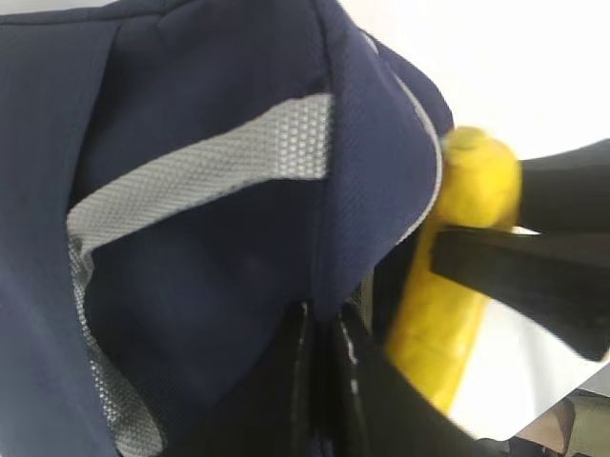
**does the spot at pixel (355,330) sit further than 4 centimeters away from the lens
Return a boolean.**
true

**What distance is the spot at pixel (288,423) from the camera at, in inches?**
2.7

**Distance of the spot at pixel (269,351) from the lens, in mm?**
91

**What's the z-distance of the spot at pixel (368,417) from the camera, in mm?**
70

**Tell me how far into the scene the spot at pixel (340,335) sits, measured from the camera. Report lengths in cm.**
9.6

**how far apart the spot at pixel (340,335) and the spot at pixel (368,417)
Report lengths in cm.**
2.7

